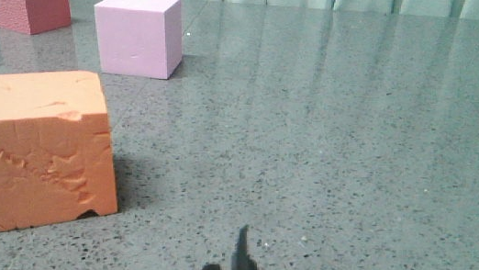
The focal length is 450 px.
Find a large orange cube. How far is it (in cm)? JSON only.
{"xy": [34, 130], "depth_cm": 20.6}
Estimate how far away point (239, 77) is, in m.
0.429
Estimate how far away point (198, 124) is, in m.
0.340
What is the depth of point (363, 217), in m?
0.250
